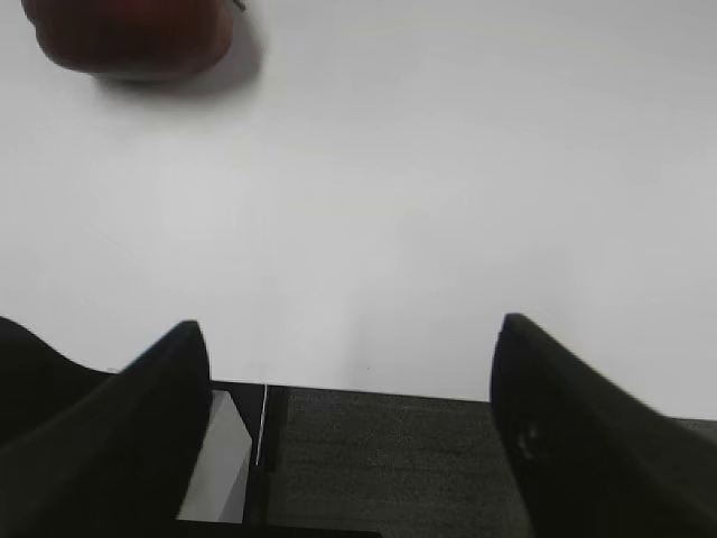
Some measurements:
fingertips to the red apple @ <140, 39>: left 82 mm, up 58 mm and forward 137 mm
